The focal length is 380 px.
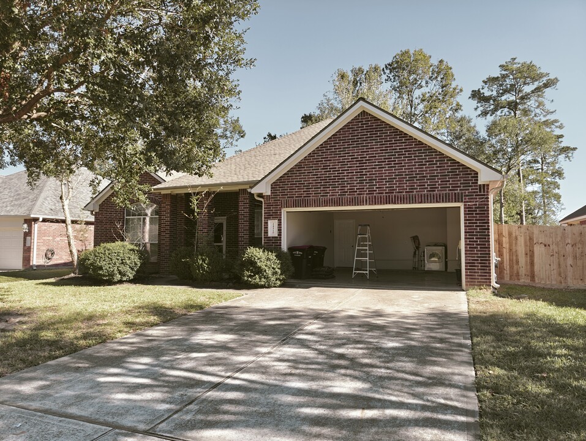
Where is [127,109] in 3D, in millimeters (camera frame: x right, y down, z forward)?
(-3446, -2316, 8023)

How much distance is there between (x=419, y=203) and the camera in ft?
35.6

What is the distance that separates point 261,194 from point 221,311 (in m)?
5.75

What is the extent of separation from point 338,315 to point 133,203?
12514 mm

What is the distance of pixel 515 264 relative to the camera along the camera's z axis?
11.9 meters

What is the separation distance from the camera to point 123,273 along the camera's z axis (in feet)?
41.3

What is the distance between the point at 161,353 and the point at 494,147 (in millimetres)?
30920

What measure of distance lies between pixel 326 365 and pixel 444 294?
645cm

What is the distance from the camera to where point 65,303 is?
29.4 feet

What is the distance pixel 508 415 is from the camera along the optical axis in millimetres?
3209

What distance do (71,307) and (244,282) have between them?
4.77 meters

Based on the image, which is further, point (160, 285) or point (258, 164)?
point (258, 164)

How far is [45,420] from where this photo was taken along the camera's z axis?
10.7ft

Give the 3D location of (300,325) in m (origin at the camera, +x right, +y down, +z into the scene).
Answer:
(0.13, 1.80, 6.60)

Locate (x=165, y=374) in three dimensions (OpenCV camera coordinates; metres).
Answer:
(-1.44, 1.74, 4.35)

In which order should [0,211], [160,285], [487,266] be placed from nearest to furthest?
[487,266], [160,285], [0,211]

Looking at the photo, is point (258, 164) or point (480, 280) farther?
point (258, 164)

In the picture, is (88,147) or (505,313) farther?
(88,147)

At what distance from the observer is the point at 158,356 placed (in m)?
5.05

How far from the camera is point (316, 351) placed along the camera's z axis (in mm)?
5133

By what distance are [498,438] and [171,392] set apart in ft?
9.50

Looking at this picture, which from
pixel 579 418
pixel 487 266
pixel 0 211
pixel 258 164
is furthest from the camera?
pixel 0 211

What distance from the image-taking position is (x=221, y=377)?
4.23 meters
